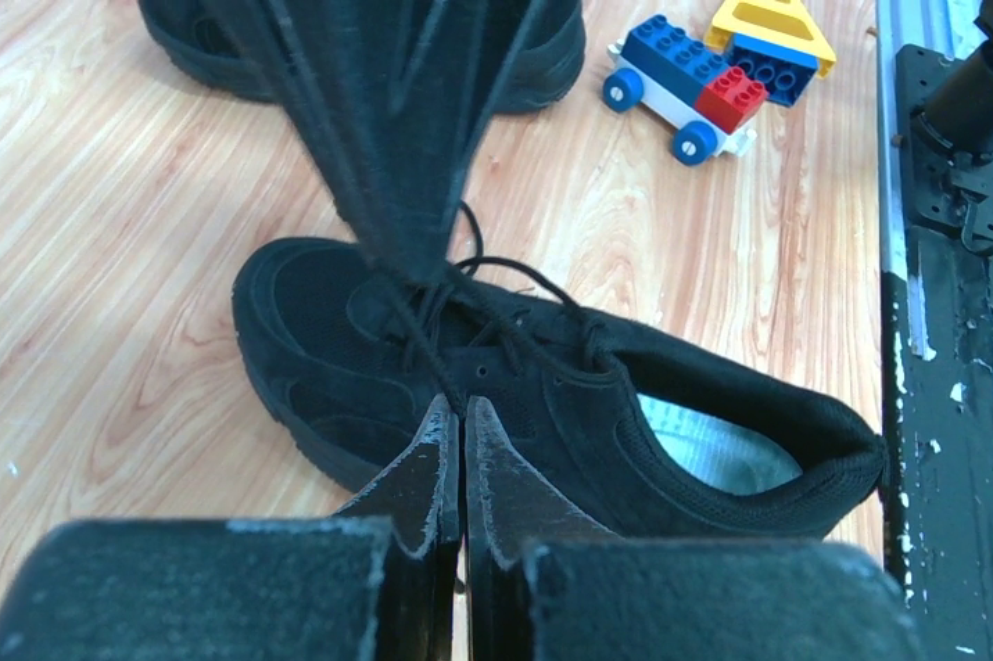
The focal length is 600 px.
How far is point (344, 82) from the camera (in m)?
0.099
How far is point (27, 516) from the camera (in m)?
0.260
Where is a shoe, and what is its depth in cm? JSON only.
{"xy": [755, 463], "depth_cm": 25.8}
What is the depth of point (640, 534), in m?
0.219
